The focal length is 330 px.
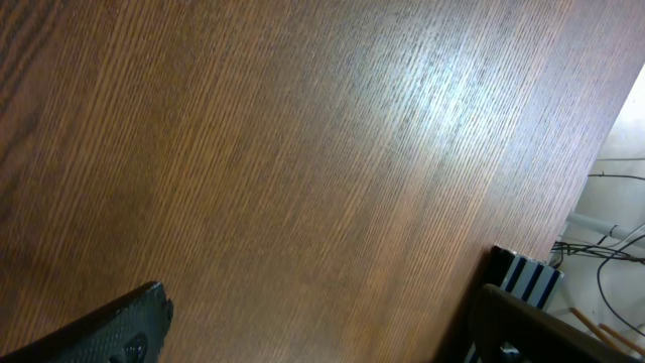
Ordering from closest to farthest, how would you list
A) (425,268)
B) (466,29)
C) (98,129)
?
(98,129) < (466,29) < (425,268)

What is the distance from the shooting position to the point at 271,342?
233 millimetres

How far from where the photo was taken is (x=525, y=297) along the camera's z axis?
10.34 inches

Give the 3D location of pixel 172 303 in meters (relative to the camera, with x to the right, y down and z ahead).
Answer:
(-0.094, 0.078, 0.208)

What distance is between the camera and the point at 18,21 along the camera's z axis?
16.1cm

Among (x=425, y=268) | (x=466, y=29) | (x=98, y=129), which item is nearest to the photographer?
(x=98, y=129)

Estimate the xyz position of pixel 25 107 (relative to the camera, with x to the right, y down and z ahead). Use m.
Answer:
(-0.153, -0.038, 0.168)

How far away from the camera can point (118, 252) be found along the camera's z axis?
194 mm

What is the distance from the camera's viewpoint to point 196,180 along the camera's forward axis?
0.647 ft

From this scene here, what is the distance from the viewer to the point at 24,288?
0.609 ft

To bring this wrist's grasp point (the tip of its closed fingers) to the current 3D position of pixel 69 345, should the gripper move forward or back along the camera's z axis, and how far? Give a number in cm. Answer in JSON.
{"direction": "back", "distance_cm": 3.6}

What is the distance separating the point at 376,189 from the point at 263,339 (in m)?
0.133

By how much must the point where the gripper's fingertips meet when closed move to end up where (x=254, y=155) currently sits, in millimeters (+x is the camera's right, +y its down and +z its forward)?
(-40, -50, 108)

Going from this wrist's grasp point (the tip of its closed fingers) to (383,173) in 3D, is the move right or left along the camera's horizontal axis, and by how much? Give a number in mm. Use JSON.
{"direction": "right", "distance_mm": 45}

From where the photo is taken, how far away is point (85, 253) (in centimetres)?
19.0

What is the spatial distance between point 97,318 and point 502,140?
0.873 ft

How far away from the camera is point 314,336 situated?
241mm

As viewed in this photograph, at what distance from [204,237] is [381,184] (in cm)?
12.3

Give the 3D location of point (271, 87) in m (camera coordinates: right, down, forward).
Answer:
(-0.029, -0.056, 0.197)

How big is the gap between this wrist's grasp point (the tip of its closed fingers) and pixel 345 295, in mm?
155

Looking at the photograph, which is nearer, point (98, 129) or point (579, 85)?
point (98, 129)

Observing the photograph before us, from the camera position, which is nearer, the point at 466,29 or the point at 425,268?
the point at 466,29

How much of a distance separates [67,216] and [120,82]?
82 millimetres

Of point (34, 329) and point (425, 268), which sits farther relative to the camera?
point (425, 268)

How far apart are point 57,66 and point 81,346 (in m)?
0.167

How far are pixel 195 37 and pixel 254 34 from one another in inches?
1.30

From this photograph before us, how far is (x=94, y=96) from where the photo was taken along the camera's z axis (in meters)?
0.175
